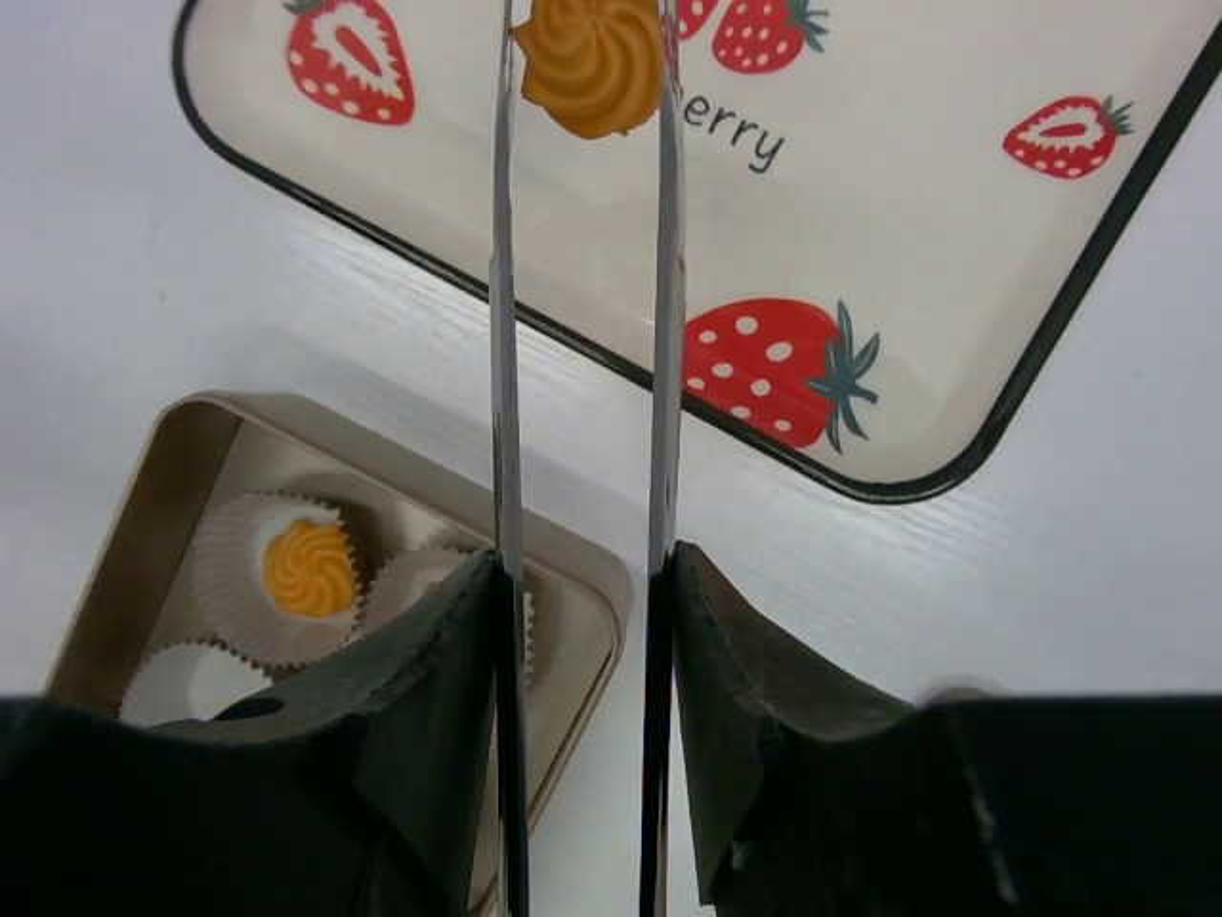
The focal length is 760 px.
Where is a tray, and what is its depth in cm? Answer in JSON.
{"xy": [913, 190], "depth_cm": 28.7}
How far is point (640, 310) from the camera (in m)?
0.299
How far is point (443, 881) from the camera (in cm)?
9.1
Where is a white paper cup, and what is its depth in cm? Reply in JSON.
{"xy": [235, 535], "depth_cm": 31.0}
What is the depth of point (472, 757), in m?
0.108
